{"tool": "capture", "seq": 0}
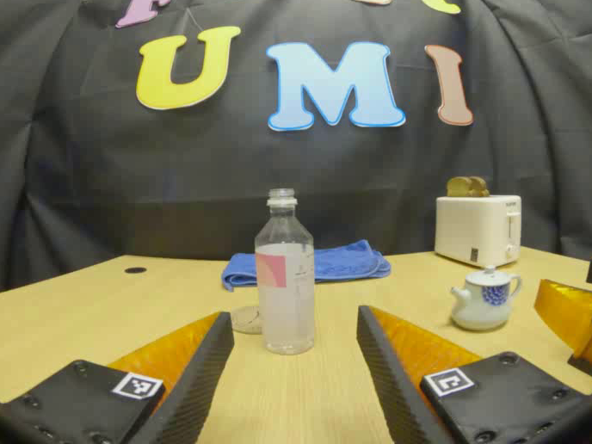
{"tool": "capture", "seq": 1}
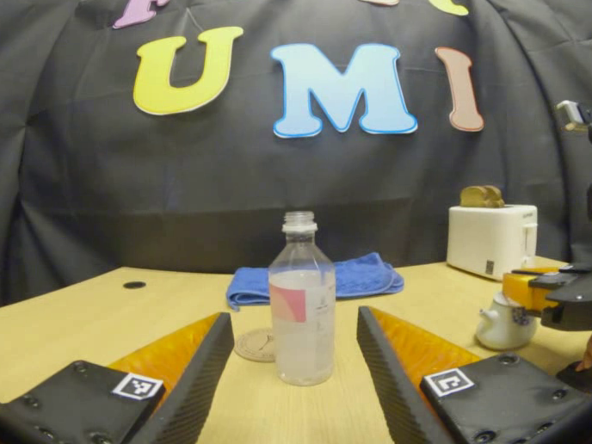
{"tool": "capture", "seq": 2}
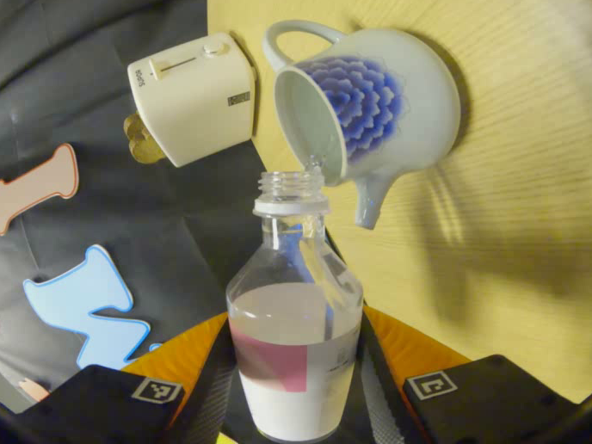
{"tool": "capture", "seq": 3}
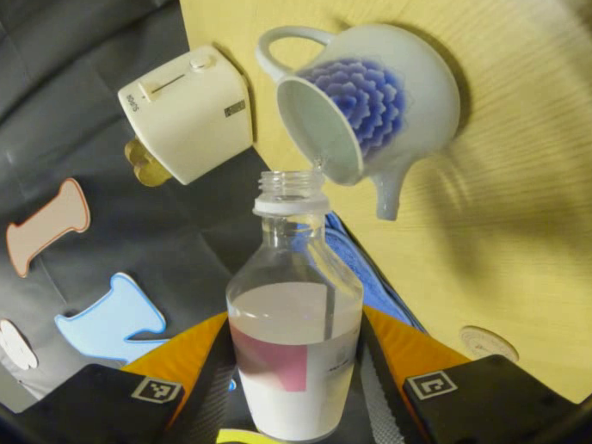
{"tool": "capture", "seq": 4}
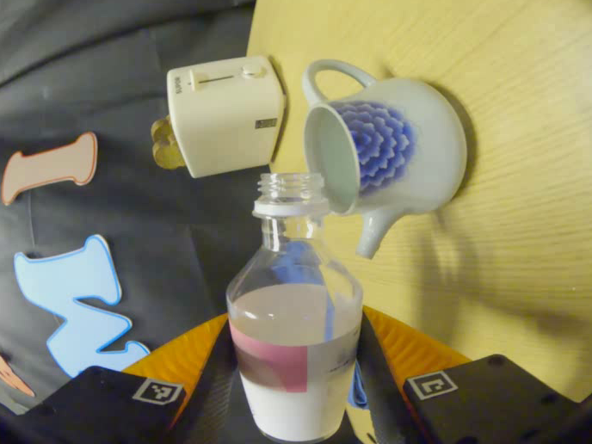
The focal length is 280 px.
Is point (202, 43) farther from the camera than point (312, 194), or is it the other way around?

point (202, 43)

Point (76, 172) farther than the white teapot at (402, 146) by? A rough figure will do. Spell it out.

three hundred fifty-four millimetres

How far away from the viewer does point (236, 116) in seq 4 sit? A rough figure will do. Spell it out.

three hundred twenty-nine millimetres

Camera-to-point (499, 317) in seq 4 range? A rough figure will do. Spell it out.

one hundred twenty-five millimetres

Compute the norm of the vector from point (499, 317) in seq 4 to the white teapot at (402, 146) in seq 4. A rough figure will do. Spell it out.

one hundred thirty-three millimetres

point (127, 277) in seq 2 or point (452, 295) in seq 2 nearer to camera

point (452, 295) in seq 2

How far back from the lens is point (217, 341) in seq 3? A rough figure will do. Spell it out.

one hundred nine millimetres

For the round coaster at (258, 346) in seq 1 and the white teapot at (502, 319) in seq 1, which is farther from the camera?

the round coaster

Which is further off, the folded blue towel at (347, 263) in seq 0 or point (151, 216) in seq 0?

point (151, 216) in seq 0

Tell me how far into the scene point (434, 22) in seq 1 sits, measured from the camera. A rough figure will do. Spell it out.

six hundred sixteen millimetres

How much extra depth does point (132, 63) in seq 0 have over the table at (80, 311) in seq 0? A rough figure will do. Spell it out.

three hundred one millimetres

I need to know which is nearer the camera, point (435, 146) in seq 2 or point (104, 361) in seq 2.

point (435, 146) in seq 2

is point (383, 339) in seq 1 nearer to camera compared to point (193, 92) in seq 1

yes

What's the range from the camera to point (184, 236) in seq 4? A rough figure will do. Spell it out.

five hundred six millimetres

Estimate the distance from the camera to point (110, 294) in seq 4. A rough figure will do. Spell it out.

four hundred forty-three millimetres

